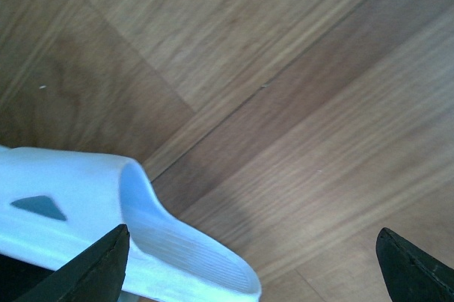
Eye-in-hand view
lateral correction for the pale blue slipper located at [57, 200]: left
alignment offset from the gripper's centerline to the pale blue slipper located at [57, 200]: left 0.106 meters and down 0.030 meters
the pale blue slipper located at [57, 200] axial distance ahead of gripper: 0.061 meters
